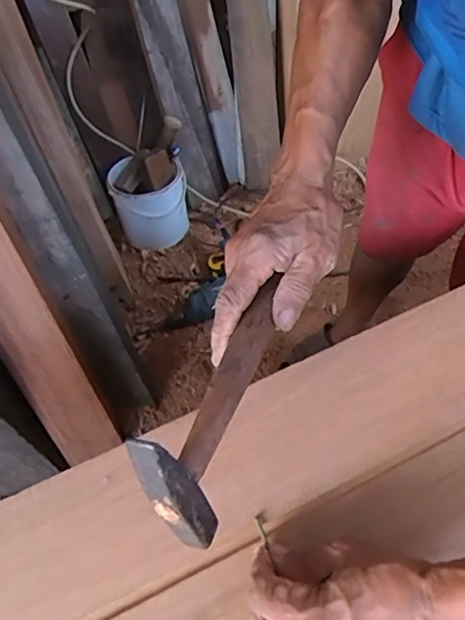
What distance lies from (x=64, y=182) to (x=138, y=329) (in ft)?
1.199

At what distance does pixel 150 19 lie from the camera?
114.9cm

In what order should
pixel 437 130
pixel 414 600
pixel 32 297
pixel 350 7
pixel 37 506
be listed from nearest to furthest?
pixel 414 600 < pixel 350 7 < pixel 37 506 < pixel 437 130 < pixel 32 297

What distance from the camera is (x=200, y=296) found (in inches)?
47.36

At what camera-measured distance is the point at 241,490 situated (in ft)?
1.468

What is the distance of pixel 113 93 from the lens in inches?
54.59

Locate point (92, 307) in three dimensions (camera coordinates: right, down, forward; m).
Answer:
(-0.244, -0.014, 0.963)

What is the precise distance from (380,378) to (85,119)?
1161mm

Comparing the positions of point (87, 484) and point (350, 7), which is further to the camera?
point (87, 484)

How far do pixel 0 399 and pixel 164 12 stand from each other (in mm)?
897

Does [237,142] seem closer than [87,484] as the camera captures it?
No

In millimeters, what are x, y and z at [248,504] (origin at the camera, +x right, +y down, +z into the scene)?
(15, 149, 443)

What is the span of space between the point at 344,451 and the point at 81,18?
1227 mm

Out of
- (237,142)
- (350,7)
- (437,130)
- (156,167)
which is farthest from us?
(237,142)

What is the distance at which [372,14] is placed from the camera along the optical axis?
0.406m

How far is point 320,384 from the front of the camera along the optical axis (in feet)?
1.548

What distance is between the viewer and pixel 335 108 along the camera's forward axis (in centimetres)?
40.9

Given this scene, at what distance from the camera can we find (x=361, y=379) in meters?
0.470

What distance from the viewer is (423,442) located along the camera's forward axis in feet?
1.489

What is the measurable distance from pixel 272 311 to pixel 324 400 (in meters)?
0.122

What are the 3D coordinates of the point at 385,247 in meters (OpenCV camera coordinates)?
(0.236, -0.099, 0.779)

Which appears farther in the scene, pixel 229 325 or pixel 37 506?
pixel 37 506

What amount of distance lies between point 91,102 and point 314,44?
108.1 cm
